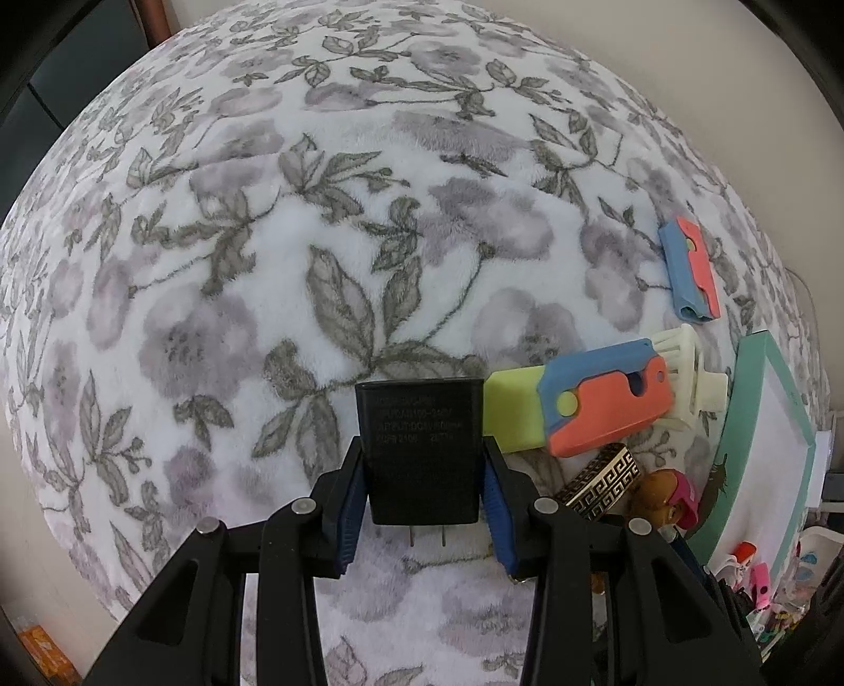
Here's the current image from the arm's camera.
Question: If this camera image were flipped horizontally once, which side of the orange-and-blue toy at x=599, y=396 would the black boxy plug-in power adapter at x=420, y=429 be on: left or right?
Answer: Right

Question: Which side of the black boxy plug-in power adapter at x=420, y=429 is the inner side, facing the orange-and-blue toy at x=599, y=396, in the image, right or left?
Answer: Right

